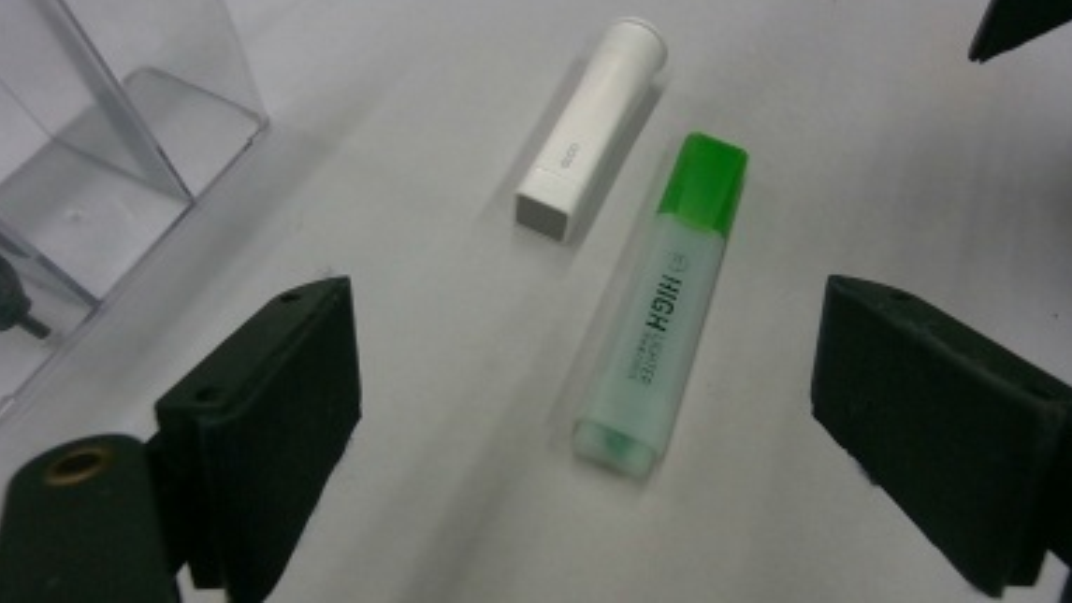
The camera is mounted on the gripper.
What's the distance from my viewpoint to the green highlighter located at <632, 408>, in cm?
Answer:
16.2 centimeters.
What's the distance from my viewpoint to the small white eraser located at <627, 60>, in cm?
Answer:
21.5 centimeters.
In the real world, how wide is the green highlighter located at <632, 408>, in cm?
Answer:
2.3 centimeters.
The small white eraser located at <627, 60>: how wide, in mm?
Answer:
20 millimeters.
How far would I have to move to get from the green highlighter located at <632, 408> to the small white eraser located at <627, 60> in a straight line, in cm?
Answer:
12.3 centimeters.
